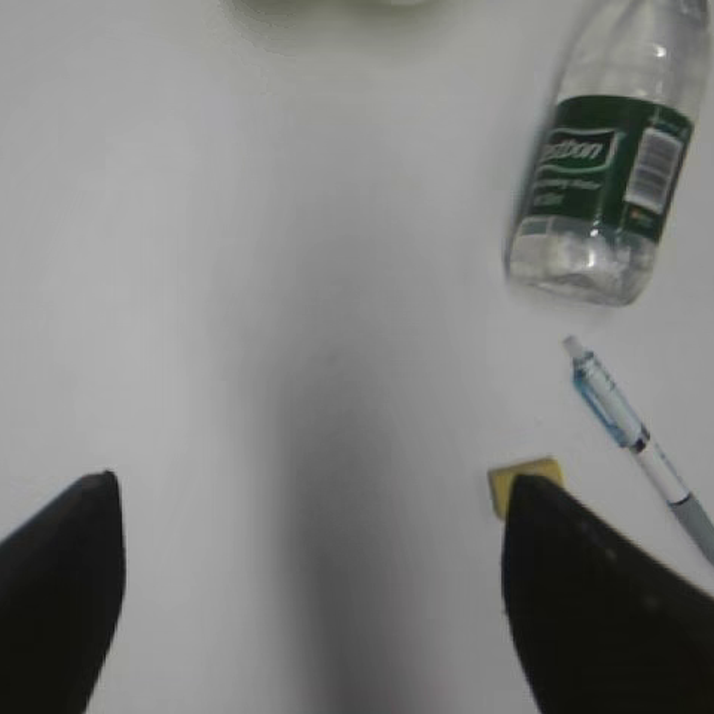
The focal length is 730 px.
To center the gripper on the pen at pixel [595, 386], go left or right? Use a full sentence.
=> For alignment with the pen, the direction of travel is right.
How far is the bottle in front of your fingers, counting only the direction they point in metres? Use a full sentence.
=> The approach-axis offset between the TCP and the bottle is 0.204 m.
Along the gripper's pointing direction, how far is the fingertip plane from the pen in metres? Use a full sentence.
=> The forward distance from the fingertips along the gripper's axis to the pen is 0.218 m.
The bottle is the target. How far do I shift sideways and vertically to align in metres? Use a full sentence.
=> Lining the jaws up with the bottle requires a translation of 0.123 m right and 0.036 m up.
